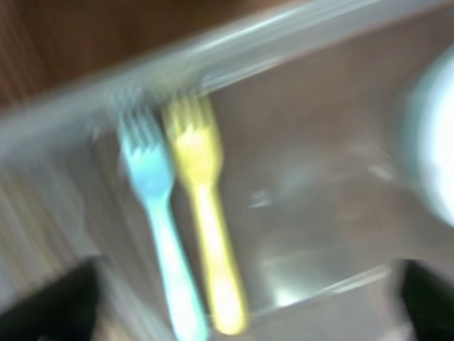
Is the arm lined up on the yellowish utensil handle, give or take 50 mm? Return JSON.

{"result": false}

Checking: how far is the yellowish utensil handle from my camera right now (millimetres)? Roughly is fine. Return JSON.

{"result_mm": 226}

if the hand moves 70 mm straight ahead, does it still fall short of the teal fork
Return JSON.

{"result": true}

